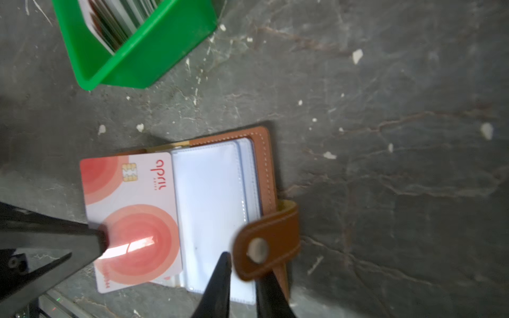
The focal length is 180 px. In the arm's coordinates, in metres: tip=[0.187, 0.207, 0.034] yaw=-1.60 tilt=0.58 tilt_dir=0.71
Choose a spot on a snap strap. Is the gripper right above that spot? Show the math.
Snap strap: pixel (264, 245)
Spot straight below the gripper: (256, 240)
Gap right in the image ≈ 0.016 m
Gap up in the image ≈ 0.018 m (measured parallel to the ground, though from here the point appears below the landing spot)
Image right, in the arm's axes = (cos(yaw), sin(yaw)) = (cos(-1.60), sin(-1.60)) = (-0.029, -1.000)
Image up, in the arm's axes = (-sin(yaw), cos(yaw)) = (1.000, -0.029)
Move = gap right × image right + gap up × image up = 0.016 × (-0.029, -1.000) + 0.018 × (1.000, -0.029) = (0.018, -0.017) m
Goal = tip + move = (0.187, 0.207) + (0.018, -0.017) = (0.205, 0.190) m
Length of the move = √(0.018² + (-0.017)²) = 0.025 m
Lined up (within 0.02 m)? 0.025 ≥ 0.02, so no
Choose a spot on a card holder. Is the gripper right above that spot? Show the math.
Card holder: pixel (264, 165)
Spot straight below the gripper: (256, 240)
Gap right in the image ≈ 0.008 m
Gap up in the image ≈ 0.046 m
Image right, in the arm's axes = (cos(yaw), sin(yaw)) = (cos(-1.60), sin(-1.60)) = (-0.029, -1.000)
Image up, in the arm's axes = (-sin(yaw), cos(yaw)) = (1.000, -0.029)
Move = gap right × image right + gap up × image up = 0.008 × (-0.029, -1.000) + 0.046 × (1.000, -0.029) = (0.046, -0.009) m
Goal = tip + move = (0.187, 0.207) + (0.046, -0.009) = (0.233, 0.198) m
Length of the move = √(0.046² + (-0.009)²) = 0.047 m
Lined up (within 0.02 m)? 0.047 ≥ 0.02, so no
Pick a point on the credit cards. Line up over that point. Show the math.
Credit cards: pixel (132, 220)
Spot straight below the gripper: (256, 240)
Gap right in the image ≈ -0.078 m
Gap up in the image ≈ 0.011 m
Image right, in the arm's axes = (cos(yaw), sin(yaw)) = (cos(-1.60), sin(-1.60)) = (-0.029, -1.000)
Image up, in the arm's axes = (-sin(yaw), cos(yaw)) = (1.000, -0.029)
Move = gap right × image right + gap up × image up = -0.078 × (-0.029, -1.000) + 0.011 × (1.000, -0.029) = (0.013, 0.078) m
Goal = tip + move = (0.187, 0.207) + (0.013, 0.078) = (0.200, 0.285) m
Length of the move = √(0.013² + 0.078²) = 0.079 m
Lined up before moving (within 0.02 m)? 0.079 ≥ 0.02, so no
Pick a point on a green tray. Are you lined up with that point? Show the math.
Green tray: pixel (154, 55)
Spot straight below the gripper: (256, 240)
Gap right in the image ≈ -0.058 m
Gap up in the image ≈ 0.109 m
Image right, in the arm's axes = (cos(yaw), sin(yaw)) = (cos(-1.60), sin(-1.60)) = (-0.029, -1.000)
Image up, in the arm's axes = (-sin(yaw), cos(yaw)) = (1.000, -0.029)
Move = gap right × image right + gap up × image up = -0.058 × (-0.029, -1.000) + 0.109 × (1.000, -0.029) = (0.111, 0.055) m
Goal = tip + move = (0.187, 0.207) + (0.111, 0.055) = (0.298, 0.262) m
Length of the move = √(0.111² + 0.055²) = 0.124 m
Lined up (within 0.02 m)? 0.124 ≥ 0.02, so no
